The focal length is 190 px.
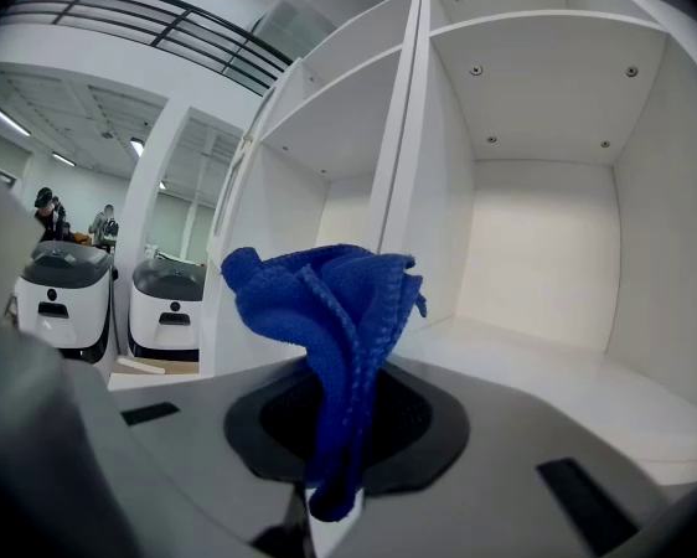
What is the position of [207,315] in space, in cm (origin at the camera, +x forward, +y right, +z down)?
(59.8, -51.4, 14.2)

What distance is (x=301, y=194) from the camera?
0.48 meters

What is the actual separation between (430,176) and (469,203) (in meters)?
0.18

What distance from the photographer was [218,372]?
1.381 feet

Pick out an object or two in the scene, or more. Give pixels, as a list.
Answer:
- cloth (326, 323)
- shelf (551, 366)

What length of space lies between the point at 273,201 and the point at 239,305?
0.42 meters

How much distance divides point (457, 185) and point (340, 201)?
1.186 feet

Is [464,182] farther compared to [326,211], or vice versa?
[326,211]

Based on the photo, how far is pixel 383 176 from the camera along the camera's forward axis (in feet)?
0.39

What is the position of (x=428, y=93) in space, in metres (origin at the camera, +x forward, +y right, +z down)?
(0.102, 0.064, -0.147)

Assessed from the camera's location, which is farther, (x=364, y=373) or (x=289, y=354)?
(x=289, y=354)

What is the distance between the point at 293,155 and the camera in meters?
0.41

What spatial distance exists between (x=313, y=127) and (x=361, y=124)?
9.9 cm

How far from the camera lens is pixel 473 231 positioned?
0.28 meters

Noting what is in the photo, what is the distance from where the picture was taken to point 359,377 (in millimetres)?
72

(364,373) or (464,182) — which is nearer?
(364,373)

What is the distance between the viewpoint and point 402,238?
0.354 feet

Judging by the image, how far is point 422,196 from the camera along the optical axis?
118mm
